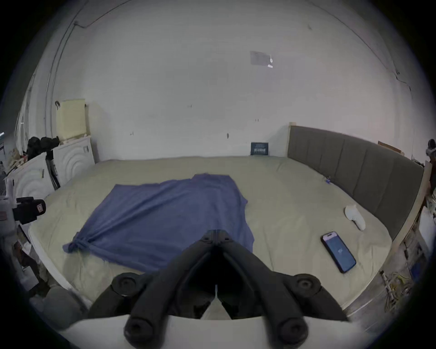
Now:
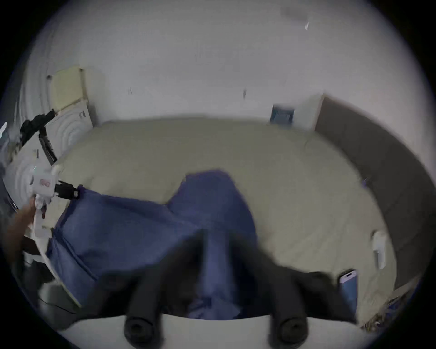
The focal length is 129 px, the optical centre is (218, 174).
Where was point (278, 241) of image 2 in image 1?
[264, 220]
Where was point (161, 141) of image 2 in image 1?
[168, 175]
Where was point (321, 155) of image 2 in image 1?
[291, 171]
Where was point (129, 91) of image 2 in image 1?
[131, 133]
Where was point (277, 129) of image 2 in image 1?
[256, 158]
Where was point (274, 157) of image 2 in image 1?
[254, 178]
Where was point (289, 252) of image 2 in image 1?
[273, 225]
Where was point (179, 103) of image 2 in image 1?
[175, 147]
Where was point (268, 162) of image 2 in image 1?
[250, 181]
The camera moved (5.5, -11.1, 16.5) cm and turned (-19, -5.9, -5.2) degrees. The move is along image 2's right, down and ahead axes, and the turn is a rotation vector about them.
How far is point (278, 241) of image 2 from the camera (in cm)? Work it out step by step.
Match in image 1: (264, 220)
Lens distortion: too large to triangulate
Depth ≈ 23.6 cm
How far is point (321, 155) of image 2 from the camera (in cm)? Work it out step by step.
Match in image 1: (291, 171)
Lens distortion: too large to triangulate
Depth ≈ 47.5 cm
